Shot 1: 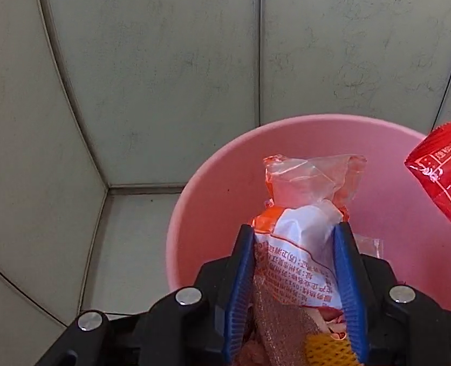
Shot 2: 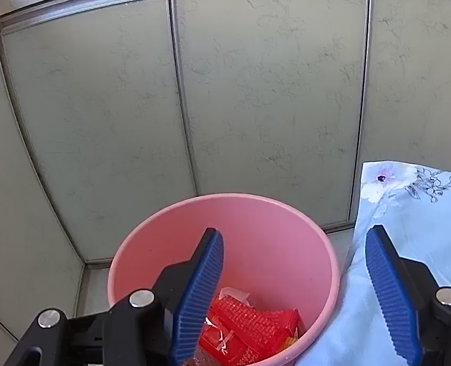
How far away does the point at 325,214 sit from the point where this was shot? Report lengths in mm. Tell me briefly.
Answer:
873 mm, roughly.
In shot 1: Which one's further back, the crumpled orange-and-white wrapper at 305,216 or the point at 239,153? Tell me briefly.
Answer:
It's the point at 239,153.
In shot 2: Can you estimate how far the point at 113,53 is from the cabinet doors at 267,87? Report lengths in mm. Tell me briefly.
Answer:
My estimate is 315 mm.
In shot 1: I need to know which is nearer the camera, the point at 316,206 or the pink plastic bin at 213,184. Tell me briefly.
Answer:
Should be the point at 316,206.
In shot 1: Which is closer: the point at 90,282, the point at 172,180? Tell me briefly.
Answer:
It looks like the point at 90,282 is nearer.
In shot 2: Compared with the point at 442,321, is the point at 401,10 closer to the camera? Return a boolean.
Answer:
False
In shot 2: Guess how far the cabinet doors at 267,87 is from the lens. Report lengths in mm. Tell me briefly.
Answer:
648 mm.
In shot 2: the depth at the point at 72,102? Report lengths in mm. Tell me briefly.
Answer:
It's roughly 621 mm from the lens.
